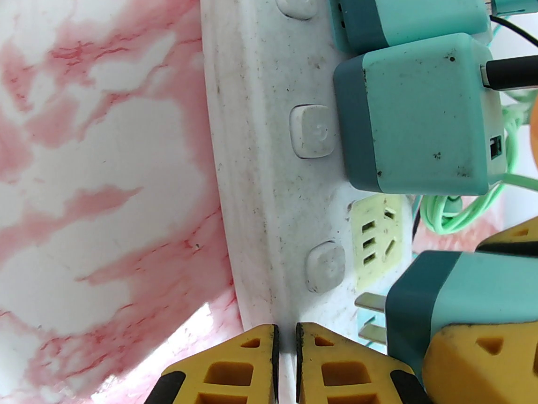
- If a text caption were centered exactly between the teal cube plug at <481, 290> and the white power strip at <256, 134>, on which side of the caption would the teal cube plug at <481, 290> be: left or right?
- right
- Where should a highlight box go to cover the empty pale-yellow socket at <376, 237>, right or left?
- right
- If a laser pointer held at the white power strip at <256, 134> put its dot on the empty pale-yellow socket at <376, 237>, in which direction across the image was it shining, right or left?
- right
